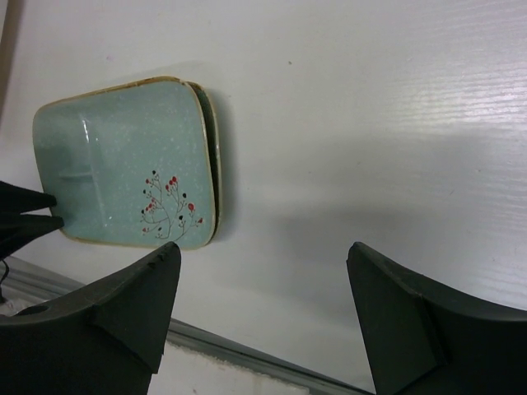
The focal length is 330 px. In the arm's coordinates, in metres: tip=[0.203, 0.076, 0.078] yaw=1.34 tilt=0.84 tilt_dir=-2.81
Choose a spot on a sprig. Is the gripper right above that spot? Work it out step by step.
Sprig: at (169, 206)
Going straight down, the gripper lands at: (331, 214)
Offset right in the picture ≈ -0.134 m
Offset up in the picture ≈ -0.002 m
Picture right, in the arm's axes = (cos(yaw), sin(yaw)) = (cos(1.34), sin(1.34)) = (0.229, 0.973)
Picture up, in the arm's axes = (-sin(yaw), cos(yaw)) = (-0.973, 0.229)
Move = offset right * picture right + offset up * picture up = -0.134 * (0.229, 0.973) + (-0.002) * (-0.973, 0.229) = (-0.029, -0.131) m
Target = tip + move = (0.203, 0.076) + (-0.029, -0.131) = (0.174, -0.055) m
Distance to move = sqrt((-0.029)^2 + (-0.131)^2) = 0.134 m
Lined up (within 0.02 m)? 0.134 >= 0.02, so no
